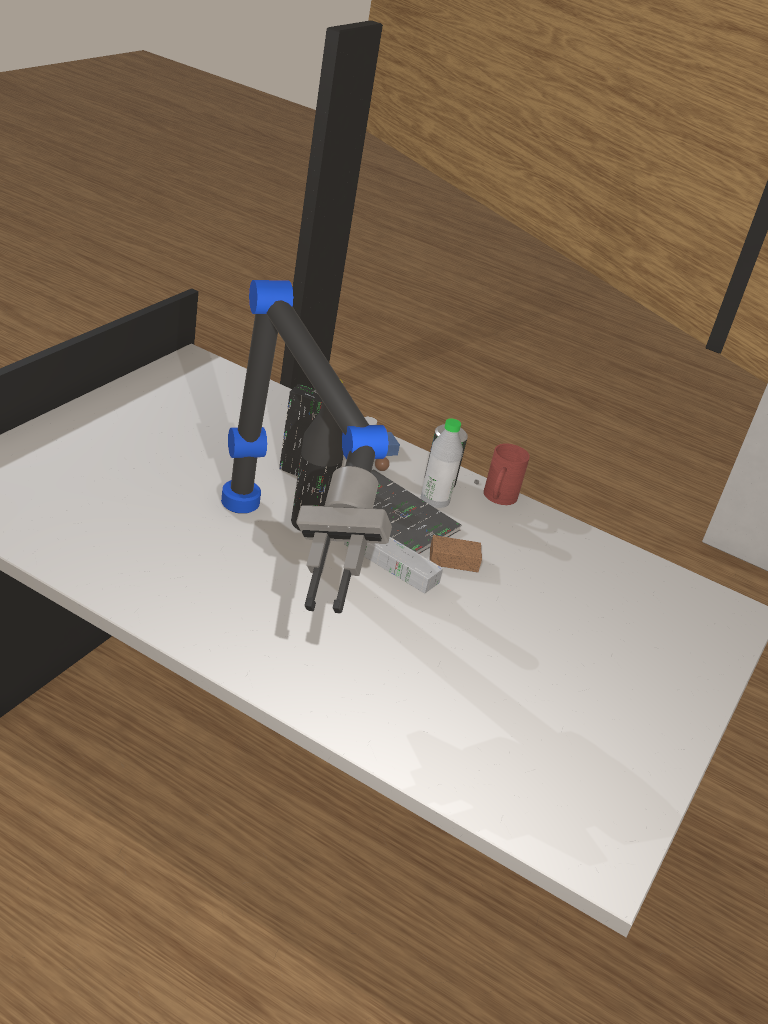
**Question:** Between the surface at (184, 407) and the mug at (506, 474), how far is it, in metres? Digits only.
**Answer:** 0.69

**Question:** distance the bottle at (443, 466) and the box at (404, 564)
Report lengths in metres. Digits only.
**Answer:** 0.26

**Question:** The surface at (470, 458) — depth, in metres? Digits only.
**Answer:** 3.84

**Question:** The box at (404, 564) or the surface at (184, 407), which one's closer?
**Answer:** box at (404, 564)

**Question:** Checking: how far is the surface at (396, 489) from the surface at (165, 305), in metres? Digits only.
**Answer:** 0.69

